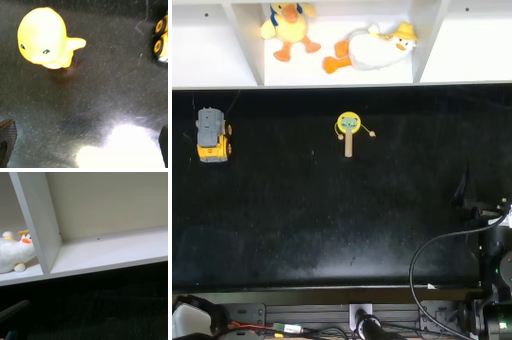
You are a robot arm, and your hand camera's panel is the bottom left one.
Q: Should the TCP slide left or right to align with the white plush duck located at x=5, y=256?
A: Left
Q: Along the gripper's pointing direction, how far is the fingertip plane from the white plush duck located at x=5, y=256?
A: Around 18.7 cm
